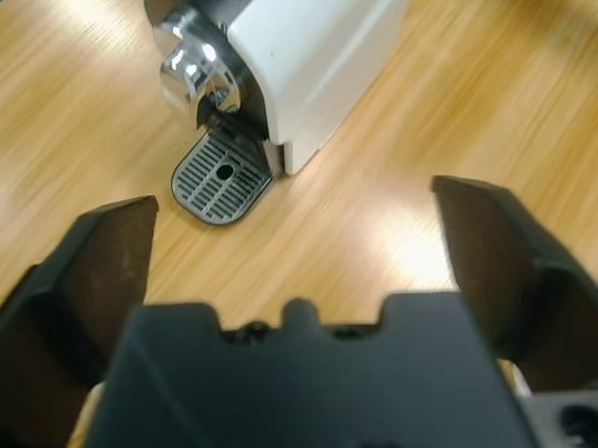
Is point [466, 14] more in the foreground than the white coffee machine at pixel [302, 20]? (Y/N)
N
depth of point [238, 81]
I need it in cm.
The camera is 21.9 centimeters from point [238, 81].
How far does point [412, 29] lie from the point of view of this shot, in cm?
Somewhere near 43.7 centimeters.
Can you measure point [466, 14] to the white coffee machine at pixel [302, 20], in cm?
About 33.4 centimeters, straight-line.
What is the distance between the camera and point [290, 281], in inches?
Close to 14.6 inches.
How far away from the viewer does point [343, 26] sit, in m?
Its depth is about 0.243 meters.
